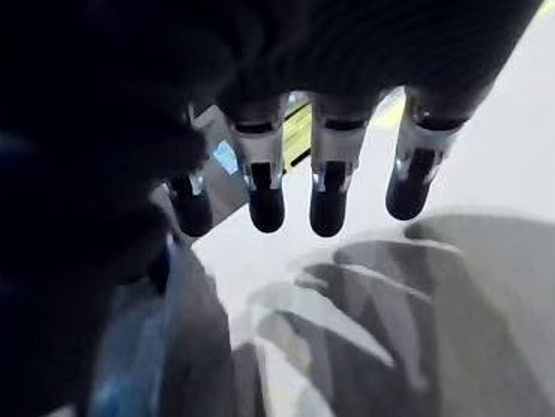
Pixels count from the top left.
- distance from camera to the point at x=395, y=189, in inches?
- around 6.2 inches
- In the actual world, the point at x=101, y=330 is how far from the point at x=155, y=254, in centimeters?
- around 1.7 centimeters
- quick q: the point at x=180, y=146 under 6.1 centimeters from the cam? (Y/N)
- N
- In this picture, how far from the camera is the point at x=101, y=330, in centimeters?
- around 7.9 centimeters
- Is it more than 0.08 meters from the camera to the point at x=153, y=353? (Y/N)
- Y
